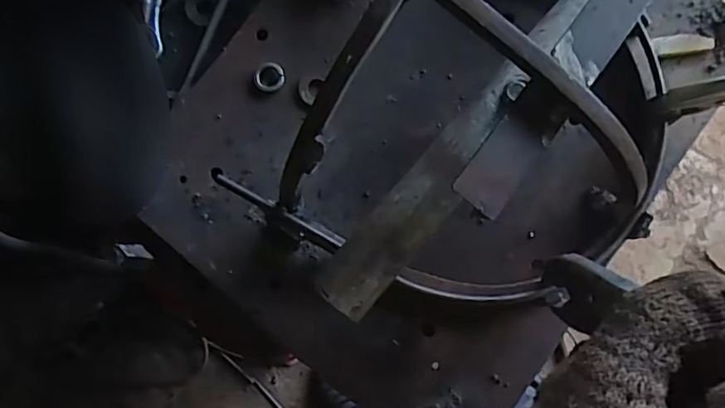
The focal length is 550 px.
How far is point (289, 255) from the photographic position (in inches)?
13.32

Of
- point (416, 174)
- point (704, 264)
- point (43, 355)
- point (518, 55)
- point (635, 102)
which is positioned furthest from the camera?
point (704, 264)

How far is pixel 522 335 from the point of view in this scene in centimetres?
33.3

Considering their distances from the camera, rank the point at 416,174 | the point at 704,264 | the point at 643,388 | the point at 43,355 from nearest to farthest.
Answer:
the point at 643,388 → the point at 416,174 → the point at 43,355 → the point at 704,264

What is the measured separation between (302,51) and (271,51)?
0.02 meters

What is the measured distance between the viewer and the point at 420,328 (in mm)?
337

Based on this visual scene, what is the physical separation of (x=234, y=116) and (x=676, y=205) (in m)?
1.18

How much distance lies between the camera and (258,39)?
14.10 inches

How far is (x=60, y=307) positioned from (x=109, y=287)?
8.6 centimetres

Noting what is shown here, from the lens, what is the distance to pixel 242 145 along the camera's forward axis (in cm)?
34.9

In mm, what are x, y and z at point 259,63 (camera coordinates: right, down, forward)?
(-66, -90, 354)

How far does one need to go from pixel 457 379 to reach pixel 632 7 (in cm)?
22.3

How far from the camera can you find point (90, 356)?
1075 millimetres

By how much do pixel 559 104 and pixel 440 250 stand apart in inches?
4.80

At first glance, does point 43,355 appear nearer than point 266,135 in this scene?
No

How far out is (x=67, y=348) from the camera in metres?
1.05

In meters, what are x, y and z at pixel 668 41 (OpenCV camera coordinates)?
(0.196, -0.105, 0.354)

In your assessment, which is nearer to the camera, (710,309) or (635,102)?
(710,309)

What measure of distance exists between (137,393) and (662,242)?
1.15m

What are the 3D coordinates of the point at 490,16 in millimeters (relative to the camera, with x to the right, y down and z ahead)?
(56, -82, 240)

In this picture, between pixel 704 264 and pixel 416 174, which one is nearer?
pixel 416 174

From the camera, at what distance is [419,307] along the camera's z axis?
338 mm

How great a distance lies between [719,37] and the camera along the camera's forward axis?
1.183ft
